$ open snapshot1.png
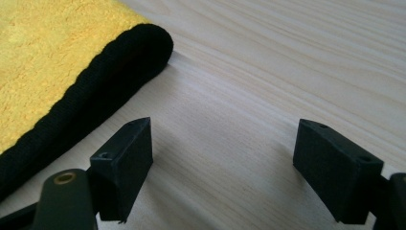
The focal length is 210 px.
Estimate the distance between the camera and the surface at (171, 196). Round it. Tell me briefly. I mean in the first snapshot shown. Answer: The surface at (171, 196) is at a depth of 9 cm.
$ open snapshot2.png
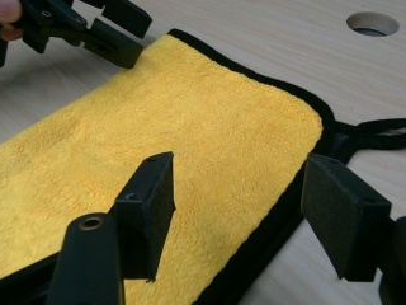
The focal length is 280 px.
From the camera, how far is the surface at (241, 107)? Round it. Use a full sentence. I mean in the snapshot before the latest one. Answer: Looking through the camera, the surface at (241, 107) is about 12 cm away.
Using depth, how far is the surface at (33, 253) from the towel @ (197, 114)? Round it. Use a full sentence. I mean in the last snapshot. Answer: The towel @ (197, 114) lies at a distance from the surface at (33, 253) of about 13 cm.
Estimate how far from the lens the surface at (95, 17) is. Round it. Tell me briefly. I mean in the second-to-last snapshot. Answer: The depth at the surface at (95, 17) is 14 cm.
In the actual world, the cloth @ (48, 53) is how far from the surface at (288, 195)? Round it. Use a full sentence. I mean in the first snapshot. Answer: The 3D distance between the cloth @ (48, 53) and the surface at (288, 195) comes to 15 cm.
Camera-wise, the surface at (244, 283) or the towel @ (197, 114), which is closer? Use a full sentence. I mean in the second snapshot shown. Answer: For the surface at (244, 283) versus the towel @ (197, 114), closer to the camera is the surface at (244, 283).
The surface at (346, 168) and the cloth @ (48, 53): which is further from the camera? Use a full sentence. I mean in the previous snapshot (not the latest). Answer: Measured from the camera, the farther of the surface at (346, 168) and the cloth @ (48, 53) is the cloth @ (48, 53).
